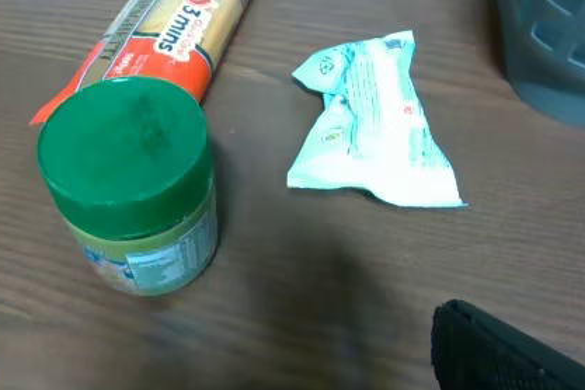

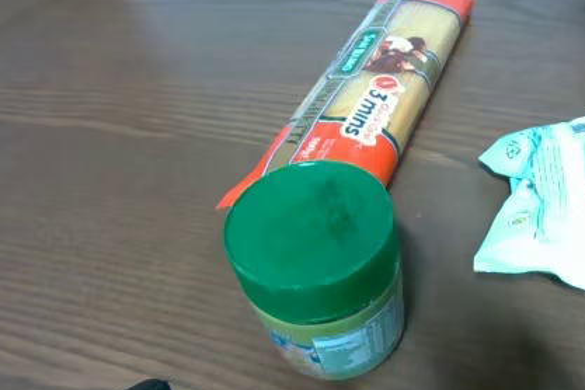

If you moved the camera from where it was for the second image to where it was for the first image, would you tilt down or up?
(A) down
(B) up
A

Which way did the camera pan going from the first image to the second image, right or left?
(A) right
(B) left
B

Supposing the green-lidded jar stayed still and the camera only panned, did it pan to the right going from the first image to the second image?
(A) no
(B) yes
A

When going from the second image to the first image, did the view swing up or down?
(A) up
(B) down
B

